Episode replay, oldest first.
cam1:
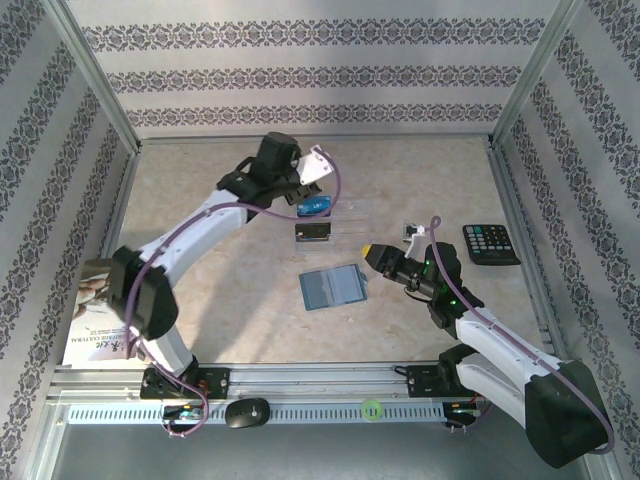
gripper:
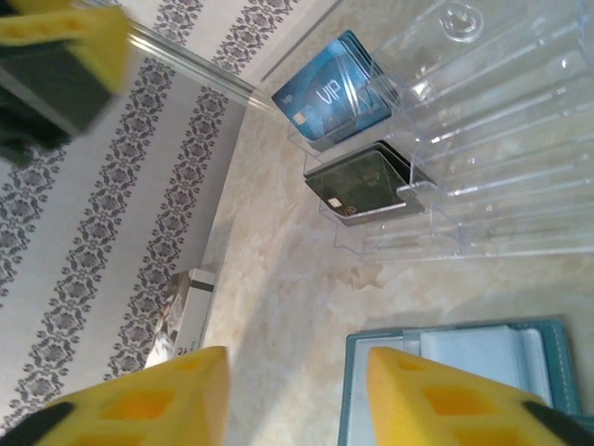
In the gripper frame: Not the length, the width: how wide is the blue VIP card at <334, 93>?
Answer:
5.8cm.
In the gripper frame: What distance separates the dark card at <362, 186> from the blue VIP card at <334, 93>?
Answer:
6.6cm.
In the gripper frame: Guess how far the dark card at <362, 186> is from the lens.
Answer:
26.1cm.
